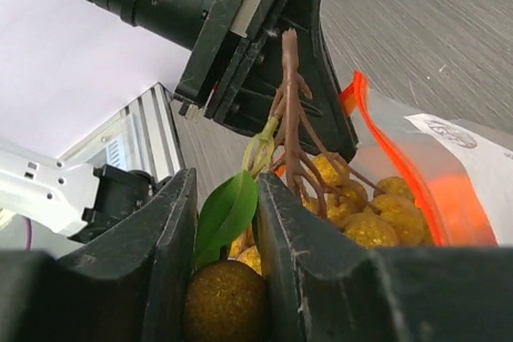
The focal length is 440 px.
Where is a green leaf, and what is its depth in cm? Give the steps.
Pixel: (228, 212)
Endpoints: (204, 203), (239, 235)
Apparent size = √((239 − 204)² + (235 − 203)²) = 47 px
Actual size ≈ 1.5 cm
Distance from the camera = focal length × actual size / apparent size = 440 × 1.5 / 47 = 14.0 cm
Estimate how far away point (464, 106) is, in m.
0.43
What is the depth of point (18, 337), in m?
0.03
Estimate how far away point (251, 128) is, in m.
0.22
